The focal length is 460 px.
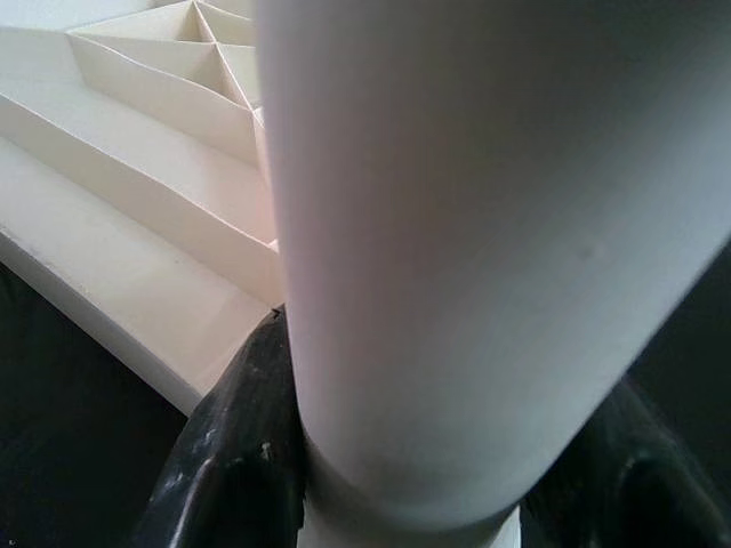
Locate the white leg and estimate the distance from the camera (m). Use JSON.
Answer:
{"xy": [480, 228], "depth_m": 0.050}

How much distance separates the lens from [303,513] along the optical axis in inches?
2.45

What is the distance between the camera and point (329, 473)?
63 mm

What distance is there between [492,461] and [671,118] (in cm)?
4.1

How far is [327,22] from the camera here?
44mm

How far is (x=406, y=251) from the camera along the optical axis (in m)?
0.053

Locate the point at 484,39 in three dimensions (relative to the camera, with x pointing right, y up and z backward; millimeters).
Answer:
(10, 20, -40)

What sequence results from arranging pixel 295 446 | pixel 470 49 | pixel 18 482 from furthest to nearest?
pixel 18 482, pixel 295 446, pixel 470 49

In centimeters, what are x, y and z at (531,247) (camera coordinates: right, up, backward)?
(1.8, 0.2, -5.0)

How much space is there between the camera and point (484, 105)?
0.142 feet

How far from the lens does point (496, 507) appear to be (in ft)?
0.202

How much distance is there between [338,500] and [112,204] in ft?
0.647

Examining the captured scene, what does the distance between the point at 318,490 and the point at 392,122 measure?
51 mm

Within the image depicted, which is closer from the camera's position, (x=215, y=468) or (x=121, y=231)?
(x=215, y=468)

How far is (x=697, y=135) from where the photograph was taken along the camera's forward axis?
0.043m

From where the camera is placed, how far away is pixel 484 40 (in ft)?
0.132
